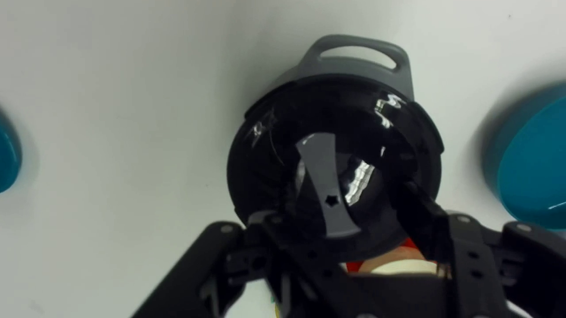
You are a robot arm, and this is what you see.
Pixel 464,290 has a depth from the camera of 0.079 metres.
Pixel 332,28 has a depth from the camera of 0.224 metres.
The lid at 269,150 has a depth from the camera of 0.154 metres.
Pixel 202,150 has a depth from the camera of 0.269 metres.
Pixel 267,47 has a depth from the camera of 0.231 metres.
